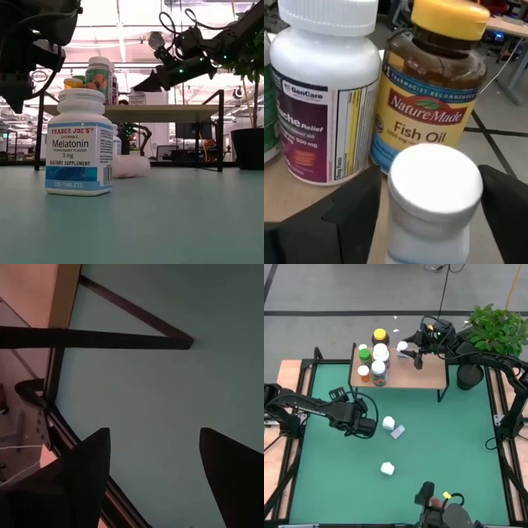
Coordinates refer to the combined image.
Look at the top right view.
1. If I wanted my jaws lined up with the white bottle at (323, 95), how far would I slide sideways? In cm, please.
left: 5.7 cm
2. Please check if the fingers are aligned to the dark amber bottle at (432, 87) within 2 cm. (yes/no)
no
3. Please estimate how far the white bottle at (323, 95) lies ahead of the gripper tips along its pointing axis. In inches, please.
approximately 1.5 in
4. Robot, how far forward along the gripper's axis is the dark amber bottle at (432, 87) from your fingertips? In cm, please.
approximately 5.2 cm
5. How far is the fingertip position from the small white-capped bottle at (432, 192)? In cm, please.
approximately 2.3 cm
